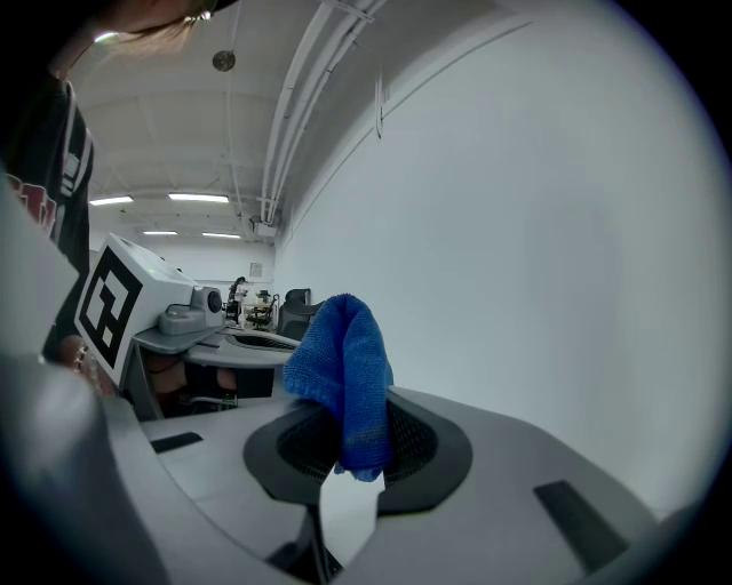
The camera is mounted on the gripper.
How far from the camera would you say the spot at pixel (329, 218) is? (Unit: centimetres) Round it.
About 127 centimetres.
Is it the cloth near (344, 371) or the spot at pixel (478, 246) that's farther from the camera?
The spot at pixel (478, 246), by depth.
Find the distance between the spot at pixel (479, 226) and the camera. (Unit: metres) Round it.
About 0.38 metres from the camera.
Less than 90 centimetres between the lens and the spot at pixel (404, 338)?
Yes
